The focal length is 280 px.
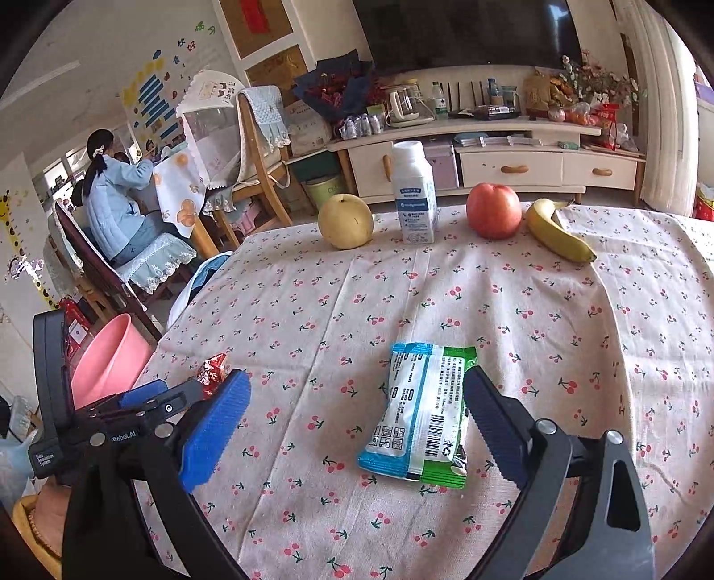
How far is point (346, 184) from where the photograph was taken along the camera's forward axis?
1.521 m

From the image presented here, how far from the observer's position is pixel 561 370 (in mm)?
176

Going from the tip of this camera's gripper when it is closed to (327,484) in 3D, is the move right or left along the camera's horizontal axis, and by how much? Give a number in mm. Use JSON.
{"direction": "left", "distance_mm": 25}

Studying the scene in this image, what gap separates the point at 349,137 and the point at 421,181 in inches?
44.00

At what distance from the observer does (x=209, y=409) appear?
0.259ft

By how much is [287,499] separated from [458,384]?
0.524 ft

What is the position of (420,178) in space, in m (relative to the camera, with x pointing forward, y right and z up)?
(0.302, 0.073, 0.140)

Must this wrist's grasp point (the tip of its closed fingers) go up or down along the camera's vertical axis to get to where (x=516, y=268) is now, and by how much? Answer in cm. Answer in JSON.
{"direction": "up", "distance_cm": 6.7}

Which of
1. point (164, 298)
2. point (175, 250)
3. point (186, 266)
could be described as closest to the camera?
point (175, 250)

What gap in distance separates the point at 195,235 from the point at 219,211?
217 millimetres

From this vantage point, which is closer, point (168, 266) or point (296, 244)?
point (296, 244)

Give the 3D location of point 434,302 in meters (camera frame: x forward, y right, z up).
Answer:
(0.275, 0.078, -0.007)

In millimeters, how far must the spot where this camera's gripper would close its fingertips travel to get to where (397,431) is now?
72

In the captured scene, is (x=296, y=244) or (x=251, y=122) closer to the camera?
(x=296, y=244)

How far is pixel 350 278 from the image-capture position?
0.350 meters

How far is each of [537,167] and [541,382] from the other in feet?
4.328

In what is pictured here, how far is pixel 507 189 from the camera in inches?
11.69

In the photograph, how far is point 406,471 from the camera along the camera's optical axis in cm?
15.3

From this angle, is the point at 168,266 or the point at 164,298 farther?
the point at 164,298

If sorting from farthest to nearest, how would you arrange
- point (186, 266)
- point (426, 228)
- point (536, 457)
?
point (186, 266), point (426, 228), point (536, 457)

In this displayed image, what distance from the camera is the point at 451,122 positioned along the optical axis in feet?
3.686

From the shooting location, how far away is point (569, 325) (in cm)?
20.2

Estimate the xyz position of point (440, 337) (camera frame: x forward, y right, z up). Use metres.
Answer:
(0.246, 0.075, -0.039)

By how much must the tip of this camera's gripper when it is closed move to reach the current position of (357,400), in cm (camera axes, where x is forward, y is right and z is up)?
(9.0, -0.2, -5.1)

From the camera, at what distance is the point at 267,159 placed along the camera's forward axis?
1.294 m

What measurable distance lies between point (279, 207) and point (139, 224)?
2.565 feet

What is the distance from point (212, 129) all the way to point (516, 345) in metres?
1.616
